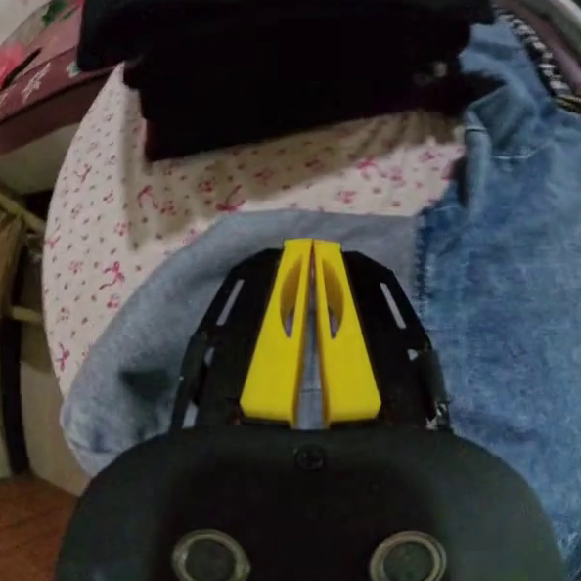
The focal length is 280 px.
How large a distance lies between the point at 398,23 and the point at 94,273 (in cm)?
37.6

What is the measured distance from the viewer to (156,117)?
0.659 ft

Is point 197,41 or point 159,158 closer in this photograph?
point 197,41

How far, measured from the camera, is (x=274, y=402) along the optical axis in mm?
68

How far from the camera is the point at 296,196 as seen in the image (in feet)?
0.815

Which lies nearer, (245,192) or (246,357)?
(246,357)

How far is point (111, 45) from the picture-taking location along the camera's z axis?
0.120 meters

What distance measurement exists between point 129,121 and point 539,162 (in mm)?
523

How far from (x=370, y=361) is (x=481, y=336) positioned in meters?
0.190

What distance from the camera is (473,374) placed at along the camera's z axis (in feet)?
0.643

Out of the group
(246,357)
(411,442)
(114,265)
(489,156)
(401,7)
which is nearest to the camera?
(411,442)

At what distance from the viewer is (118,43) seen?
0.121 metres

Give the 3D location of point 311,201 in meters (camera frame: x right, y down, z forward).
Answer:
(0.019, -0.083, 0.246)

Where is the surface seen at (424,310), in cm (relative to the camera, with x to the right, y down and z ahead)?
(10.8, 1.9, 20.9)

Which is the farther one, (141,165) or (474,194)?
(141,165)

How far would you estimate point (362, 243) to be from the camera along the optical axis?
223 millimetres

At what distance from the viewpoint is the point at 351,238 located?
22.4 cm

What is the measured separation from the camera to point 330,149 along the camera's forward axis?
0.254 m

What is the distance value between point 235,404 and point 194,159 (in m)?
0.271

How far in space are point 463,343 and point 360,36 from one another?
0.899 feet

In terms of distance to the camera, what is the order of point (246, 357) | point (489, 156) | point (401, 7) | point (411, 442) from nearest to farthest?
point (411, 442)
point (246, 357)
point (401, 7)
point (489, 156)

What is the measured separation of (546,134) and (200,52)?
1.317 feet

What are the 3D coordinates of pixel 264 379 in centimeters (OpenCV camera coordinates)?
(-0.7, 2.4, 7.3)
